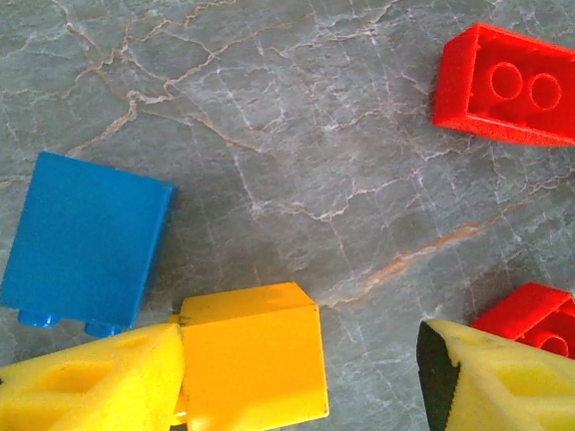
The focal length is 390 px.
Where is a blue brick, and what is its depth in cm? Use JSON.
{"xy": [88, 240], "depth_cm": 9.6}
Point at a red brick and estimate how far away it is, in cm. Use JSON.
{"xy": [516, 85], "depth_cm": 13.3}
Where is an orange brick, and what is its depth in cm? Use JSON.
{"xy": [252, 356], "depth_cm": 10.3}
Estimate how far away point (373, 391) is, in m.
0.145
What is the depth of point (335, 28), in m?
0.142
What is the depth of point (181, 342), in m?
0.099
